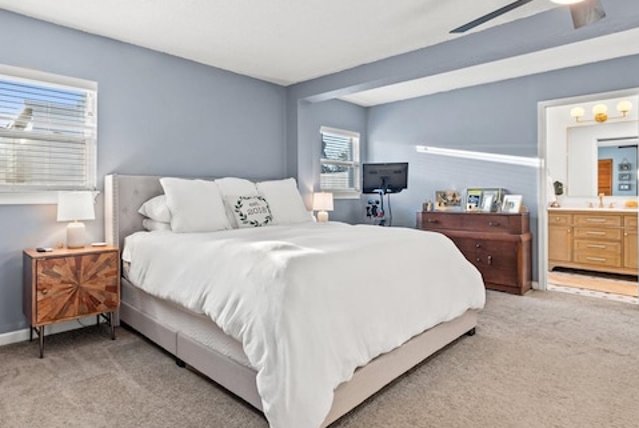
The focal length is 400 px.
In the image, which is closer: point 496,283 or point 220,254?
point 220,254

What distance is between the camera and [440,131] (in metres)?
5.67

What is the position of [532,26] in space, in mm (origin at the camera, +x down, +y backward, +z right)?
(-1477, -3253, 1651)

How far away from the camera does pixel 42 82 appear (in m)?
2.94

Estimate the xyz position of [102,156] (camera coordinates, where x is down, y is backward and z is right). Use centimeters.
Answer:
(-50, -330, -189)

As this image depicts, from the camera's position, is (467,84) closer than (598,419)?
No

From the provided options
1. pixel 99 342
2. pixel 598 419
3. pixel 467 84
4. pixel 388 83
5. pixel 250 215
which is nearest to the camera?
pixel 598 419

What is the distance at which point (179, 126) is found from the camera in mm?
3882

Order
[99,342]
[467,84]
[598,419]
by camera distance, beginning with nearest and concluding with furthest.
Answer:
1. [598,419]
2. [99,342]
3. [467,84]

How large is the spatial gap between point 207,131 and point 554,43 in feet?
10.4

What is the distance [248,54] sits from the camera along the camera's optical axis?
385 centimetres

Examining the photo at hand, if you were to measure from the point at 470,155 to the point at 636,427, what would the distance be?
381 centimetres

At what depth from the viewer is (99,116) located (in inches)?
129

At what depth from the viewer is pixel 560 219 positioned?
5921 millimetres

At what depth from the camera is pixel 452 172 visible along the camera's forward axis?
5615mm

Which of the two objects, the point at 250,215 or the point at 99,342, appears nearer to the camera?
the point at 99,342

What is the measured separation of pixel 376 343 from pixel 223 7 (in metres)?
2.51

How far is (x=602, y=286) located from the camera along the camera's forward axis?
5.21m

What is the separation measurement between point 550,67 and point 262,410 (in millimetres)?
4709

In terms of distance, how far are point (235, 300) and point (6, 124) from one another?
94.3 inches

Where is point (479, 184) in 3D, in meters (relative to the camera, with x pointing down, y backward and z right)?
(-0.39, -5.38, 2.03)

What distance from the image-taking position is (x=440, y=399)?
229 cm

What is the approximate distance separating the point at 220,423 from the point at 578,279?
207 inches
